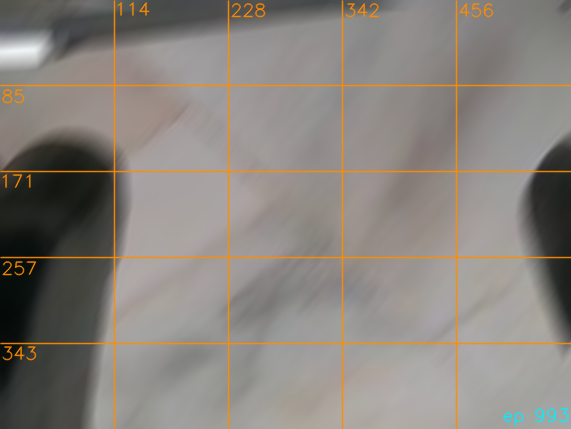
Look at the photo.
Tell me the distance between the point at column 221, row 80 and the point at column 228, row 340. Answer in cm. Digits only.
24.5
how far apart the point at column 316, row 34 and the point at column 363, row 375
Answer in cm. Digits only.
30.9
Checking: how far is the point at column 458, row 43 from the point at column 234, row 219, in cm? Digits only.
24.4
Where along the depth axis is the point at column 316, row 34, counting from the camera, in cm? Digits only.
62.0
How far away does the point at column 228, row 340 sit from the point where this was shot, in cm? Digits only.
73.4
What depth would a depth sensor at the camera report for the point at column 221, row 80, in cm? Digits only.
64.9
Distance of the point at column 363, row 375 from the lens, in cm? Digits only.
71.7
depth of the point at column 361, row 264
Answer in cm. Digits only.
68.0
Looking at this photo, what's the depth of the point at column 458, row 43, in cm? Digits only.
60.1
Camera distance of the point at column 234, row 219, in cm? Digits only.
69.0
